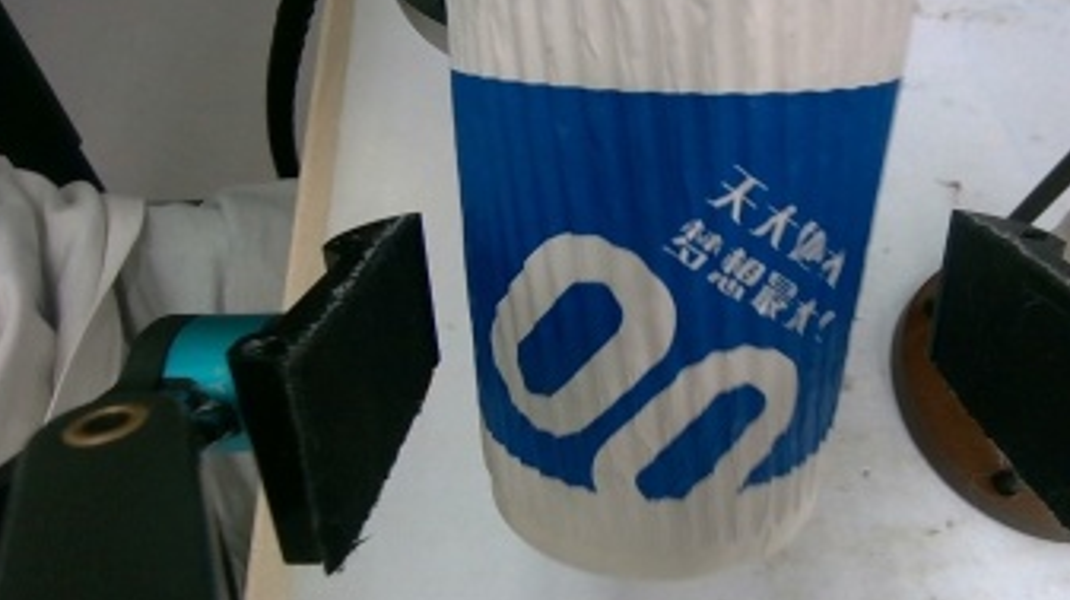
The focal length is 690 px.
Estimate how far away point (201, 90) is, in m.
1.077
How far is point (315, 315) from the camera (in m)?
0.076
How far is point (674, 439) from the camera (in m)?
0.105
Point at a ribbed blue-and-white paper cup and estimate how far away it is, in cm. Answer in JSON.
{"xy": [677, 39], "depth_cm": 8.3}
